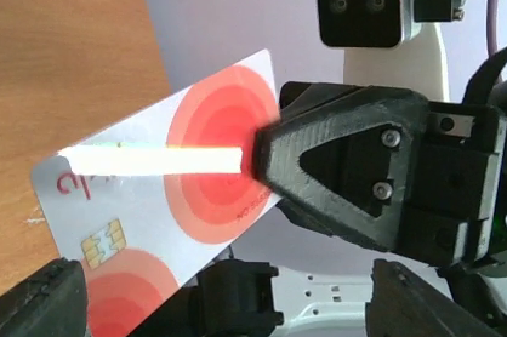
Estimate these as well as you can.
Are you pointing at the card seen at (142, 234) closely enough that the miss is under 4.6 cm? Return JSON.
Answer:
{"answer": true}
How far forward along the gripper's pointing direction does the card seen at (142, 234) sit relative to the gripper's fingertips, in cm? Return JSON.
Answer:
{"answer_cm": 2.4}
